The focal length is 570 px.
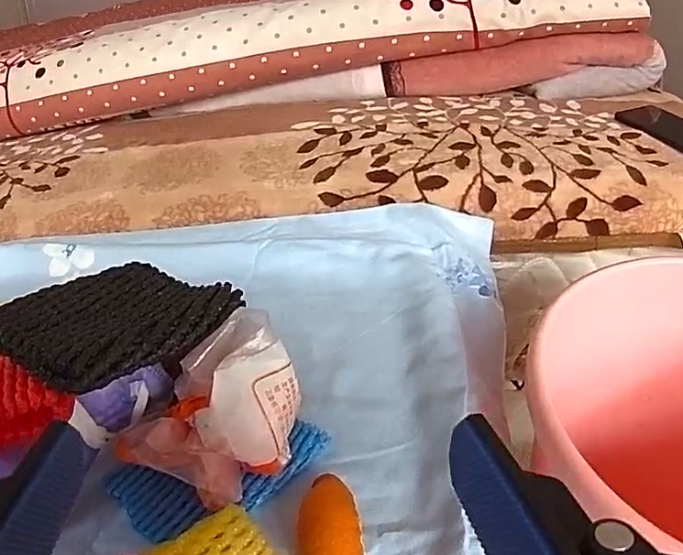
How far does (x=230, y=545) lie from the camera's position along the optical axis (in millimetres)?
166

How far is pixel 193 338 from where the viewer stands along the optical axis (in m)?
0.21

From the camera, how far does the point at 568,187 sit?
0.45 meters

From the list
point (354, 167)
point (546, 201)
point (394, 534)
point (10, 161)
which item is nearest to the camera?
point (394, 534)

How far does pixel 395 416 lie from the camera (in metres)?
0.26

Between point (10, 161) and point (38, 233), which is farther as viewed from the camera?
point (10, 161)

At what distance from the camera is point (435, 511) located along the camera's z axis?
20.3cm

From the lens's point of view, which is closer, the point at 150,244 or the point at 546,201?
the point at 150,244

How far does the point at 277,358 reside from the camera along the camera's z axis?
0.21m

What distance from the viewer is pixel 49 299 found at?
220 millimetres

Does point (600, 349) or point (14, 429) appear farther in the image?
point (600, 349)

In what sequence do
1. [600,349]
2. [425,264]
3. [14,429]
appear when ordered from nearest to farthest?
[14,429] → [600,349] → [425,264]

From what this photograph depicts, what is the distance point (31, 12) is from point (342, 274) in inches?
116.15

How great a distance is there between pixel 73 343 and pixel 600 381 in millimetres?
275

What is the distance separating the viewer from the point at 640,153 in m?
0.50

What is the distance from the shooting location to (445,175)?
18.60 inches

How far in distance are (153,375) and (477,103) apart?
536mm

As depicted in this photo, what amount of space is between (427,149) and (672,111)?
1.180 feet

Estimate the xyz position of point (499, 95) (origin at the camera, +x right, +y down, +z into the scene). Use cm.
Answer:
(20.2, -22.6, 66.6)

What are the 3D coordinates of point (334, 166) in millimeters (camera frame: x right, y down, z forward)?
(-6, -99, 498)

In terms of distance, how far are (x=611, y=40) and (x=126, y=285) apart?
640mm

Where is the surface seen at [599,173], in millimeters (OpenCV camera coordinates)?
(230, -90, 458)

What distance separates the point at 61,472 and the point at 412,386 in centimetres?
20.1
